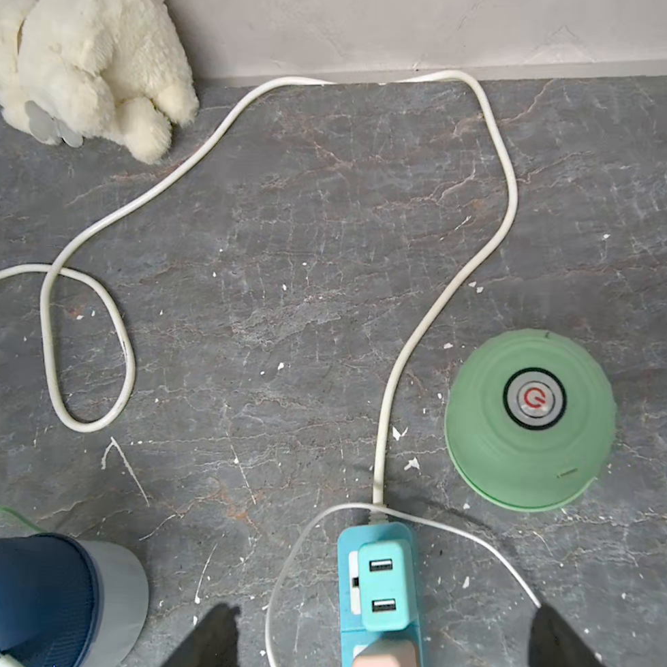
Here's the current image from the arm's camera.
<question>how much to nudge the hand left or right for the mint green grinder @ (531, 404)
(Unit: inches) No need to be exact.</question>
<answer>3 inches to the right</answer>
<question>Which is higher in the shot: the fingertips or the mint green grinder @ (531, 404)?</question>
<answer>the mint green grinder @ (531, 404)</answer>
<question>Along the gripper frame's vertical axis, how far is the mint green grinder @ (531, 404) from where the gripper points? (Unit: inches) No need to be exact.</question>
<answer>1 inch down</answer>
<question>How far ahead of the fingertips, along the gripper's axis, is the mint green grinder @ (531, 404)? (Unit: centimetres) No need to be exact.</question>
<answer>12 centimetres</answer>
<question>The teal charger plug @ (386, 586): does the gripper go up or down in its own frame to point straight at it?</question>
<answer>down</answer>
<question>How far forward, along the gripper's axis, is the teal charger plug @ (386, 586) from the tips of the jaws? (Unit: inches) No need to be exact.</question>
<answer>4 inches</answer>
